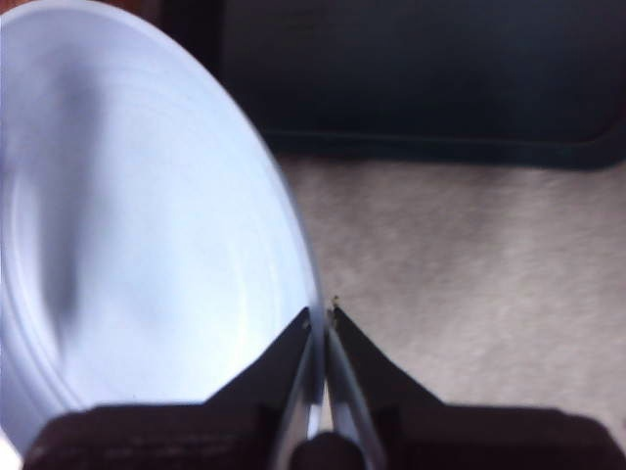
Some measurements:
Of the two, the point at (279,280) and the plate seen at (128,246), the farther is the plate seen at (128,246).
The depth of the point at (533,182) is nineteen centimetres.
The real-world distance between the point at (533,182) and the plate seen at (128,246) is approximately seventeen centimetres.
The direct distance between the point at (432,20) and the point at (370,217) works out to ten centimetres.
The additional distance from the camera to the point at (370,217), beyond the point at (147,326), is five centimetres.
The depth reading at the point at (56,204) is nineteen centimetres.
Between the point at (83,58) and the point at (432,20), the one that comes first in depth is the point at (83,58).
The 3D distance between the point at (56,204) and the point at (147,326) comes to seven centimetres.
